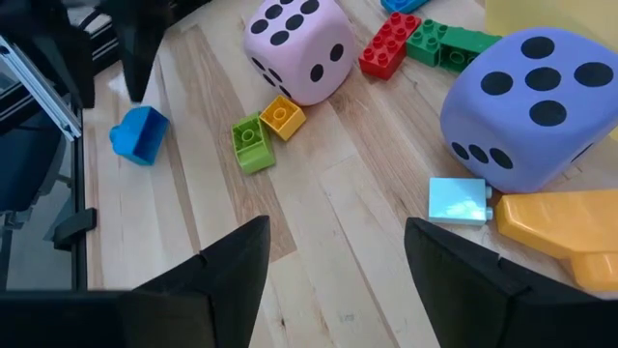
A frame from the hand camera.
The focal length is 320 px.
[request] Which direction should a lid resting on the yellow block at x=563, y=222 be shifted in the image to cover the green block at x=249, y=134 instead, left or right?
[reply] Left
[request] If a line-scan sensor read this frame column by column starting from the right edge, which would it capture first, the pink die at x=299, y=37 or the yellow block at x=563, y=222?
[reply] The yellow block
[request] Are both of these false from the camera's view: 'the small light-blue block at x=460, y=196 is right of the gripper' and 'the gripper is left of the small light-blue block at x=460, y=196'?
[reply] No
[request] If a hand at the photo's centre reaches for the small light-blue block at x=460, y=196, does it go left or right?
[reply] Right
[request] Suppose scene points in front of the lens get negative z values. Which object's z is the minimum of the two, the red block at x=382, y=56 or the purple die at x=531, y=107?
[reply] The red block
